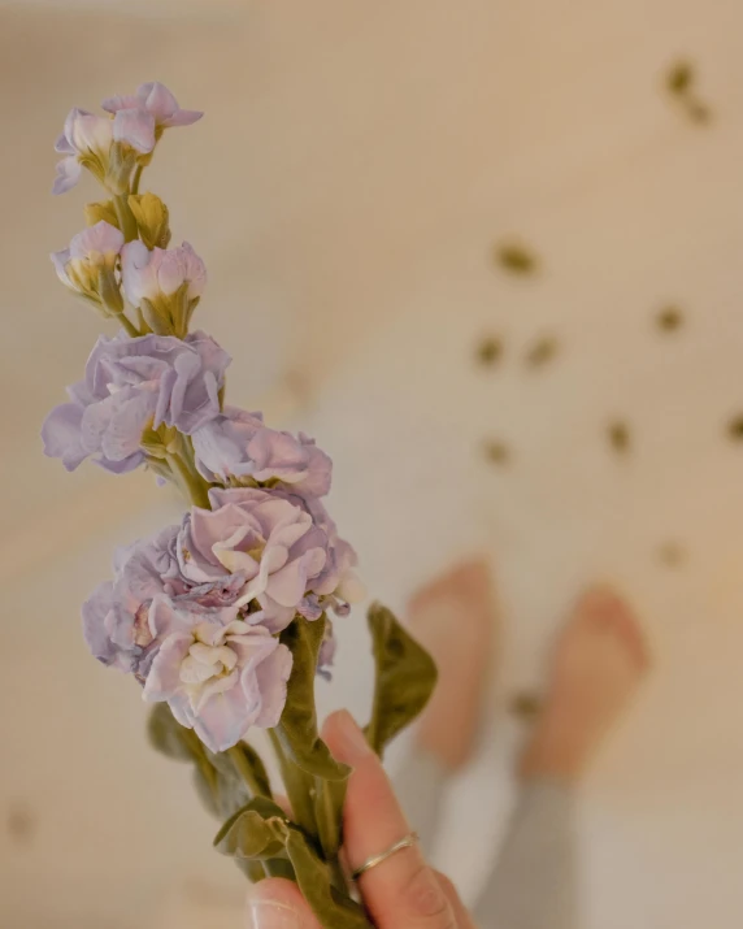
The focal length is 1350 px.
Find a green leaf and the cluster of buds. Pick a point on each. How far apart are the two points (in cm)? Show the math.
Green leaf: at (303, 704), depth ≈ 36.3 cm
Cluster of buds: at (127, 218), depth ≈ 36.1 cm
Gap in the image plane ≈ 13.9 cm
Depth gap = 36.3 - 36.1 = 0.2 cm
Distance = √(gap in the image plane² + depth gap²) = √(13.9² + 0.2²) = 13.9 cm
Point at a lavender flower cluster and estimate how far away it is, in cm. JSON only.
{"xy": [188, 442], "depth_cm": 36.2}
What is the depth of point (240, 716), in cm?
34.0
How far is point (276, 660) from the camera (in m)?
0.34
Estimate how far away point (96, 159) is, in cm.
36.4
